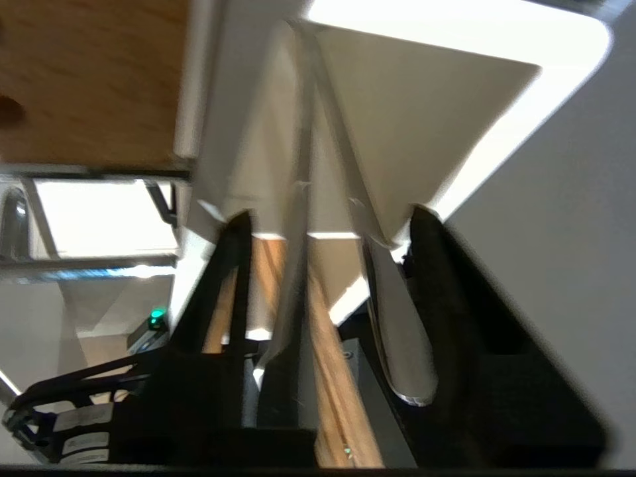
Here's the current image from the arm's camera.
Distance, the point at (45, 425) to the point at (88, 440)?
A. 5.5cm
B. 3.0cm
A.
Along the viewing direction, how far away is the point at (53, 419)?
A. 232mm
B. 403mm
B.
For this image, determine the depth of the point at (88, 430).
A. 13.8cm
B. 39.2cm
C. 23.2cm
B.
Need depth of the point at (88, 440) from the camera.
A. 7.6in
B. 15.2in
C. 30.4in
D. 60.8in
B.
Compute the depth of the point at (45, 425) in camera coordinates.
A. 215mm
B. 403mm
B.
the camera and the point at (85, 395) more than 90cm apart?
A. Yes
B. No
B.
